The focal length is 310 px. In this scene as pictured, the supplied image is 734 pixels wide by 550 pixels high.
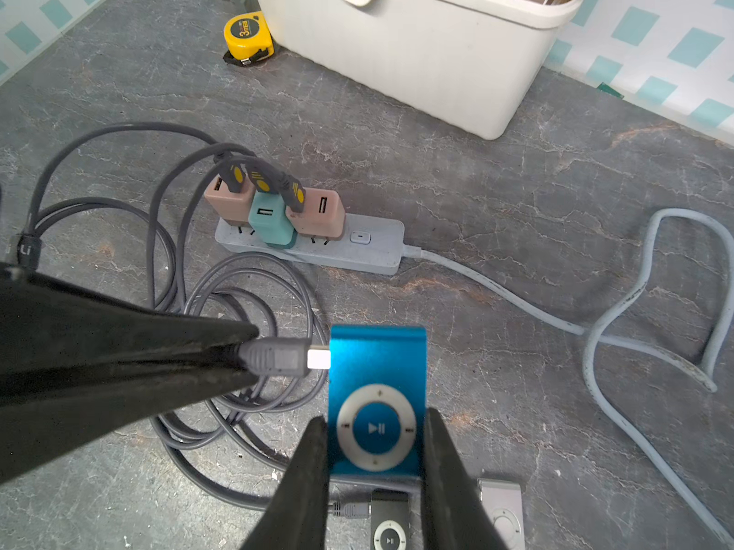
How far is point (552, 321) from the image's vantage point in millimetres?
261

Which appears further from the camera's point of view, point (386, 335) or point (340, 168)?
point (340, 168)

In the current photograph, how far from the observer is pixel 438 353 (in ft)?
0.89

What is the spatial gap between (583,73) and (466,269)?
30.6cm

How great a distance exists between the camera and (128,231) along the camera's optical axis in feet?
1.06

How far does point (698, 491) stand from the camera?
233 millimetres

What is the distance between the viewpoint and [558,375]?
261mm

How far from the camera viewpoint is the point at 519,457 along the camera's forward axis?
0.802 ft

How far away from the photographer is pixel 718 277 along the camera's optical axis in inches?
10.97

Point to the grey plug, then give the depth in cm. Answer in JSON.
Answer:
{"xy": [277, 359], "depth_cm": 9.7}

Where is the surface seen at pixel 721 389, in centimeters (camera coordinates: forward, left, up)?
(25.2, -28.7, -8.7)

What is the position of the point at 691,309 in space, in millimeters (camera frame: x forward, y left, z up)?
(271, -285, -28)

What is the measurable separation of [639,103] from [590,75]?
64 mm

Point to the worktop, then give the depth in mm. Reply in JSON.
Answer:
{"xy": [553, 190], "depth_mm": 311}

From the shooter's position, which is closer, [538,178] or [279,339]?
[279,339]

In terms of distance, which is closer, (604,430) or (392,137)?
(604,430)

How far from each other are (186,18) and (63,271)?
35.2 centimetres

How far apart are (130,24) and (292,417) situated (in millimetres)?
541

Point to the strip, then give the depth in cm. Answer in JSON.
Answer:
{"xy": [376, 246], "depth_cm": 27.4}

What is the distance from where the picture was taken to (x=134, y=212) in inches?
12.86

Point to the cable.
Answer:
(262, 305)
